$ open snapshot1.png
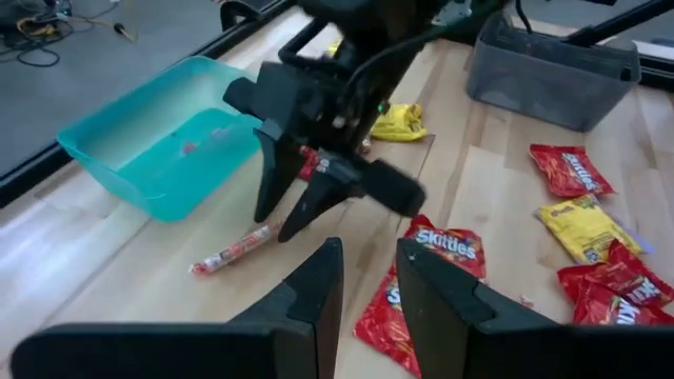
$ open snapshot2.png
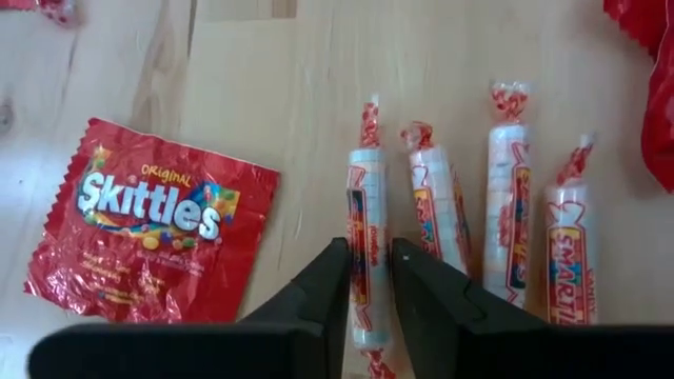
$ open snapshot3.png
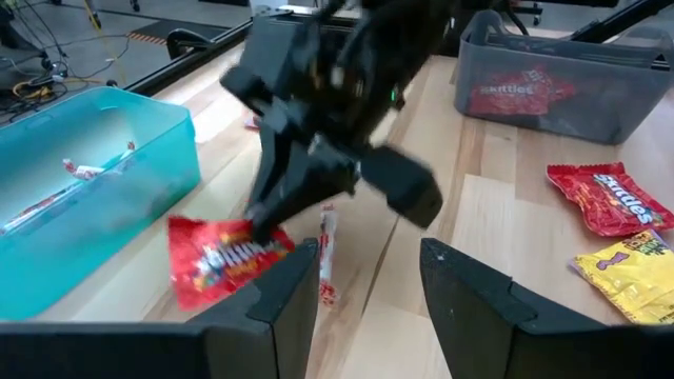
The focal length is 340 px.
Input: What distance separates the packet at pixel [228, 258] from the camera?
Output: 216 millimetres.
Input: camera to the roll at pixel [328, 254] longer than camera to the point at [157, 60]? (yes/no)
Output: No.
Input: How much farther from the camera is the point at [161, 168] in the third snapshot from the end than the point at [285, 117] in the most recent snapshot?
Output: 147 millimetres.
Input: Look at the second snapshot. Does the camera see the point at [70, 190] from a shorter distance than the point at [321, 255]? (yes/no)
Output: No.
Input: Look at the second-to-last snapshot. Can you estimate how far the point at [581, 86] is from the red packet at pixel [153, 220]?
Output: 156 millimetres.
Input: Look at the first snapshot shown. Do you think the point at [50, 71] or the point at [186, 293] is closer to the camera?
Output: The point at [186, 293].
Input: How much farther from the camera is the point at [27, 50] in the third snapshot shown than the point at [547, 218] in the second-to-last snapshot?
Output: 2641 millimetres.
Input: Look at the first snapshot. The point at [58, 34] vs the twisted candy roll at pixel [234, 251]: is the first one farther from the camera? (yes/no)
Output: Yes.
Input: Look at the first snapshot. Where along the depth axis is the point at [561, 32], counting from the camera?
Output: 639 millimetres.
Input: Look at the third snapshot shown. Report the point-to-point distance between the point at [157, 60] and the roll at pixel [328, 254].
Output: 3124 millimetres.
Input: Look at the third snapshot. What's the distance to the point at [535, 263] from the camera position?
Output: 243 millimetres.
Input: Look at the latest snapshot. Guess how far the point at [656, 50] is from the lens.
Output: 356 millimetres.
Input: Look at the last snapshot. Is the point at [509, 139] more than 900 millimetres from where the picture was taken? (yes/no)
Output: No.
